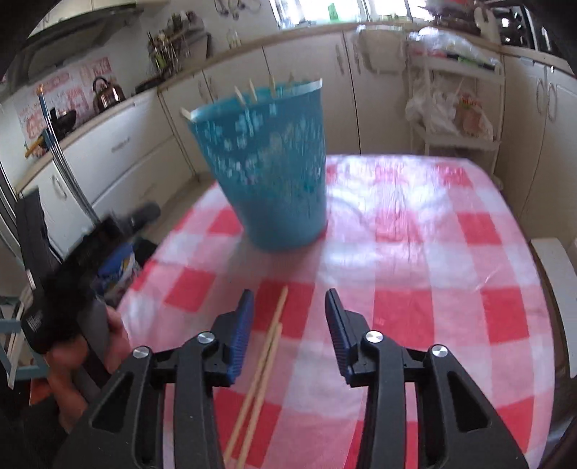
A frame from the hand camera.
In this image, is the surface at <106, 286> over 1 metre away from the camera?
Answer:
No
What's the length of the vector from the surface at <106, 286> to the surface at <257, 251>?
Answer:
I get 0.615 metres.
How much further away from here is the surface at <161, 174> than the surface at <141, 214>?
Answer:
Roughly 1.020 metres.
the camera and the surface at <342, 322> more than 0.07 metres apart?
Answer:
Yes
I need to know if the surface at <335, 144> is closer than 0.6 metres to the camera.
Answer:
No
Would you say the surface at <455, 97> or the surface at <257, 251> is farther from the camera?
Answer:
It's the surface at <455, 97>.
